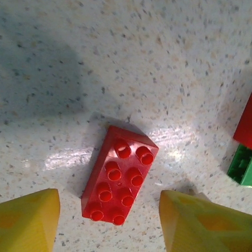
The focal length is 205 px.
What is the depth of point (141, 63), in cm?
13.3
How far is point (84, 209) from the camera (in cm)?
13.9
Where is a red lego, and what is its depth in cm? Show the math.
Pixel: (119, 181)
Edges: (101, 220), (135, 133)
Span in the image = √((135 - 101)² + (220 - 133)²) = 93 px
Actual span ≈ 6.2 cm
Depth = focal length · actual span / span in the image = 205 · 6.2 / 93 = 13.7 cm
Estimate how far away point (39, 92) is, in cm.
12.9
